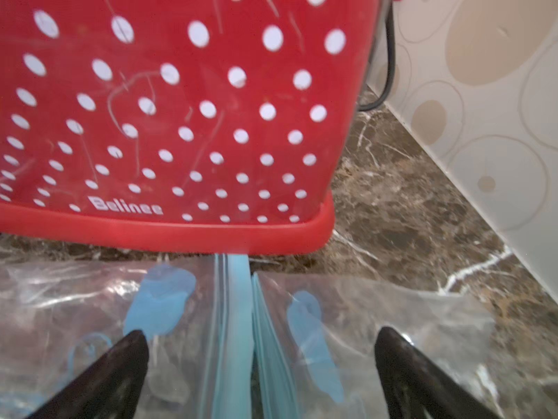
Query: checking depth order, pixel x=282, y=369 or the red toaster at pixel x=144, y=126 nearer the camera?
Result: The red toaster at pixel x=144, y=126
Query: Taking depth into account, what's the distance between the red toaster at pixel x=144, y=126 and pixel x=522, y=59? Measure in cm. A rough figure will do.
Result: Roughly 35 cm
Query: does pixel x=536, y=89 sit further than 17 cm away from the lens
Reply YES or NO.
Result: YES
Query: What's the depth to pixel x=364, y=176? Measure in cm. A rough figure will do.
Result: Roughly 25 cm
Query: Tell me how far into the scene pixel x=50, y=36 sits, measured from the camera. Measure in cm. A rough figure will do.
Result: Roughly 7 cm
